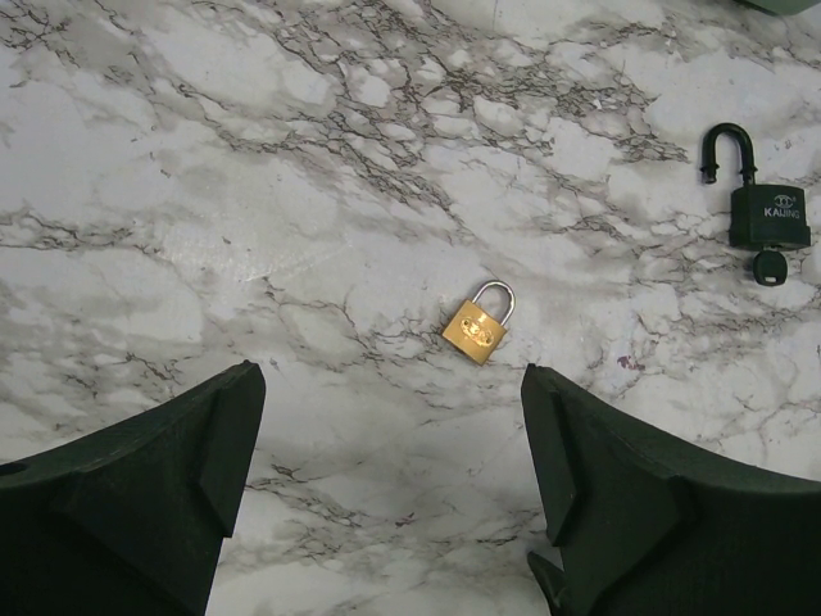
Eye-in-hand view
Input: After rotating the image 360 degrees, is the black padlock located at [767, 223] on the left or right of the brass padlock located at [475, 333]?
Output: right
Input: Viewed from the camera, which direction does the brass padlock located at [475, 333] move if it trades places with the black padlock located at [767, 223]: left or right?
Output: right
